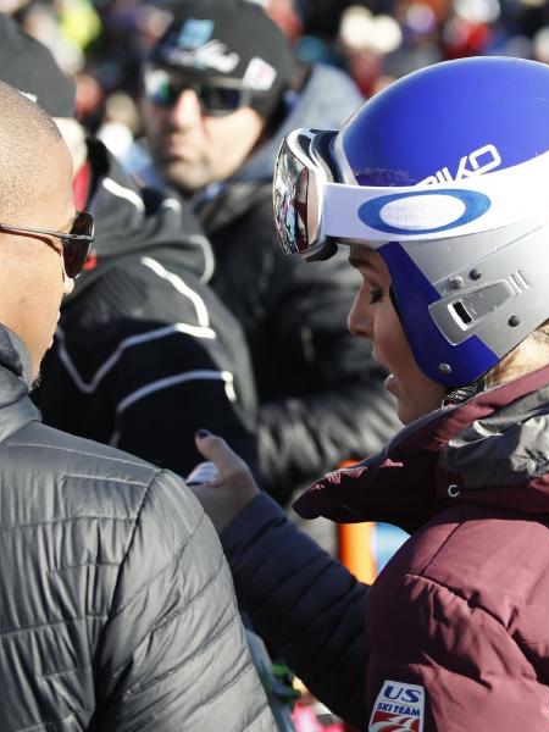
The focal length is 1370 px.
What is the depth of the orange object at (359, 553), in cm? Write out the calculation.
Edges: (363, 522), (367, 584)
Physical span ≈ 19.6 cm
Span in the image = √((367 - 363)² + (584 - 522)²) = 62 px
Distance from the camera = focal length × physical span / span in the image = 1370 × 19.6 / 62 = 433.1 cm
